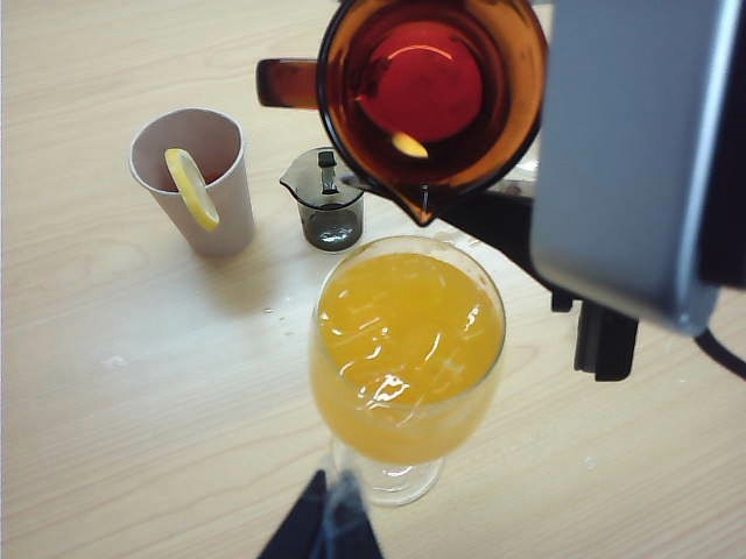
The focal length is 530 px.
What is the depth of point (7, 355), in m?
0.374
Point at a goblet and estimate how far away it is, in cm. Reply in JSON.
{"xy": [407, 351], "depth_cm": 16.8}
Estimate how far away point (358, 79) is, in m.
0.153
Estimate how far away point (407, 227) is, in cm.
43.6
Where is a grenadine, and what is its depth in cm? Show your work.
Location: (420, 79)
Opposite edges: (371, 62), (482, 101)
Apparent span = √((482 − 371)² + (101 − 62)²) = 118 px
Real span ≈ 3.4 cm
Distance from the camera = focal length × real span / apparent span = 530 × 3.4 / 118 = 15.3 cm
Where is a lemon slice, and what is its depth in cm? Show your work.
Location: (189, 188)
Opposite edges: (172, 148), (213, 230)
Apparent span = √((213 − 172)² + (230 − 148)²) = 92 px
Real span ≈ 5.3 cm
Distance from the camera = focal length × real span / apparent span = 530 × 5.3 / 92 = 30.5 cm
